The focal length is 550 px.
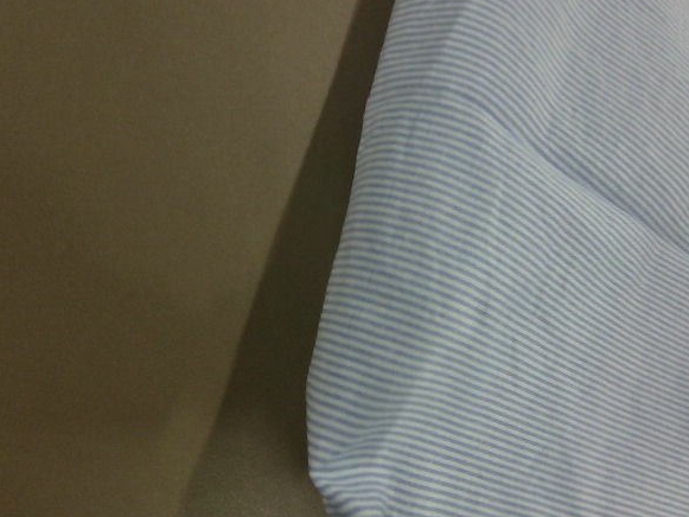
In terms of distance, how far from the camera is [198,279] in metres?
0.162

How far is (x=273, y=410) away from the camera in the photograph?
17.0 centimetres

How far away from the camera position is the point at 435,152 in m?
0.179

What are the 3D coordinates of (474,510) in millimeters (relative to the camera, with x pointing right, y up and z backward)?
(42, -80, -177)

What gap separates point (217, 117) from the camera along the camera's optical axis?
167mm

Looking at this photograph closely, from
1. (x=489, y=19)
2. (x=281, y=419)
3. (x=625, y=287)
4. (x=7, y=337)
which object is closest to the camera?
(x=7, y=337)

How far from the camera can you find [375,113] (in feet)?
0.600

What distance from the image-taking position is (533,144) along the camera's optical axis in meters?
0.201

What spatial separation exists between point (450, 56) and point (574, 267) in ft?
0.294

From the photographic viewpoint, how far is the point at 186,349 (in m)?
0.160

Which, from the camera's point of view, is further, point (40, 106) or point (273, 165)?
point (273, 165)

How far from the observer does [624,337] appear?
22.0 centimetres

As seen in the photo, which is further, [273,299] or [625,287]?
[625,287]

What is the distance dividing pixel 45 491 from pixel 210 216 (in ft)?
0.282

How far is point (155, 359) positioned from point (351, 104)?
102 mm

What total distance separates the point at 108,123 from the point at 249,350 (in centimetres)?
7.7

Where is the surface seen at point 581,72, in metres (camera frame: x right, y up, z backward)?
(0.094, 0.074, -0.219)

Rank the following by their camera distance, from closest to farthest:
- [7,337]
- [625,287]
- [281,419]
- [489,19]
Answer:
[7,337], [281,419], [489,19], [625,287]

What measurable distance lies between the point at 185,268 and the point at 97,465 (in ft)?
0.192

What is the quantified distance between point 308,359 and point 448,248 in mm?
57

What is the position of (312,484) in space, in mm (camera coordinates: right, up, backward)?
(-10, -71, -174)

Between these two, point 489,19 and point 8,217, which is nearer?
point 8,217

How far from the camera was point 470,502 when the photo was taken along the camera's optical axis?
0.576 ft
